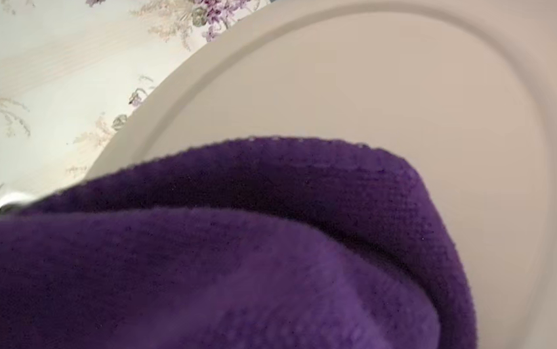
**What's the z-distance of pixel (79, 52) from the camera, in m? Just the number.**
0.617

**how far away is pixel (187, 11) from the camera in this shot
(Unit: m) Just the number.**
0.674

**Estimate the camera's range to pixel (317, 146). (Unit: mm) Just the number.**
80

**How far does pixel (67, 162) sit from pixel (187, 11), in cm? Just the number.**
24.3

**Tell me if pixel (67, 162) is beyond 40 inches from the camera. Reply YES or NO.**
NO

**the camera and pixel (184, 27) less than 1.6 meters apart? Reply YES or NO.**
YES

